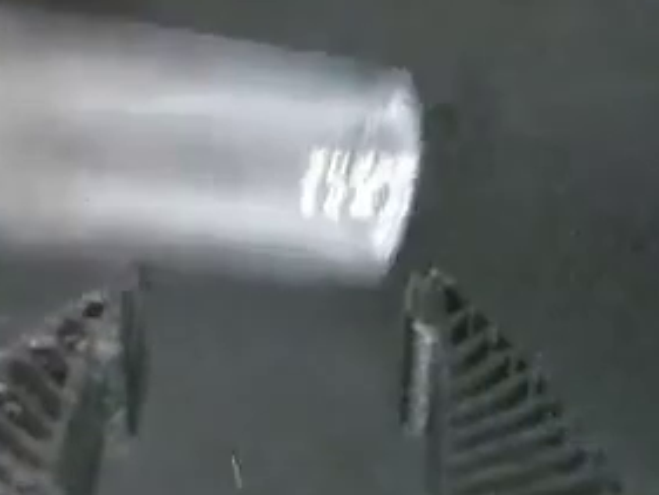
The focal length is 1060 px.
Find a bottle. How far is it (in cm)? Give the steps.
Location: (22, 130)
Edge pixels: (98, 254), (124, 23)
Size in pixels = sqrt((124 - 98)**2 + (254 - 23)**2) = 232 px
Physical size ~ 4.9 cm
Distance = focal length * physical size / size in pixels = 1060 * 4.9 / 232 = 22.4 cm
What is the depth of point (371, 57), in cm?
23.4
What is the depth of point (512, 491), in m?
0.097
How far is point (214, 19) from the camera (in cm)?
22.7
